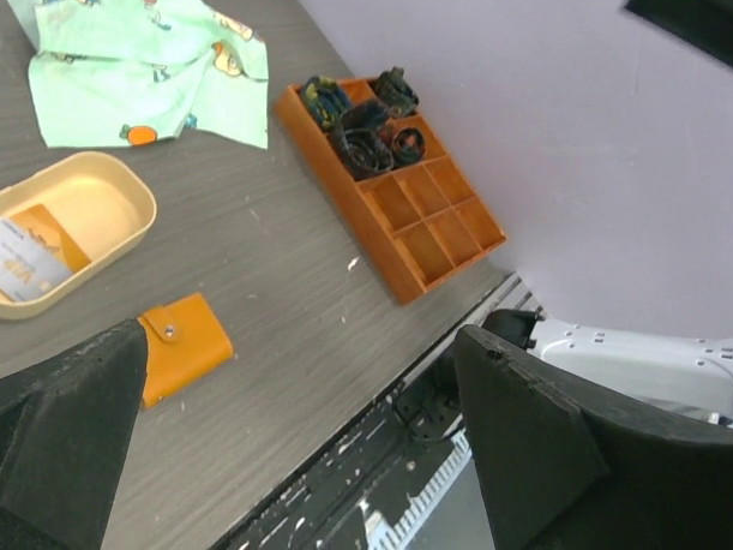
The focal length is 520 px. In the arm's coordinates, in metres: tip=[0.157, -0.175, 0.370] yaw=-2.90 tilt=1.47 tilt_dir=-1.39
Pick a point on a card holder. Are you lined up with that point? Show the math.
Card holder: pixel (188, 340)
Going straight down, the gripper lands at: (74, 501)
Gap right in the picture ≈ 0.068 m
Gap up in the picture ≈ 0.148 m
Picture right, in the arm's axes = (cos(yaw), sin(yaw)) = (cos(-2.90), sin(-2.90)) = (-0.971, -0.239)
Picture up, in the arm's axes = (-sin(yaw), cos(yaw)) = (0.239, -0.971)
Move = gap right × picture right + gap up × picture up = 0.068 × (-0.971, -0.239) + 0.148 × (0.239, -0.971) = (-0.031, -0.160) m
New position = tip + move = (0.157, -0.175) + (-0.031, -0.160) = (0.126, -0.335) m
Distance to move = √((-0.031)² + (-0.160)²) = 0.163 m
Lined up (within 0.02 m)? 0.163 ≥ 0.02, so no
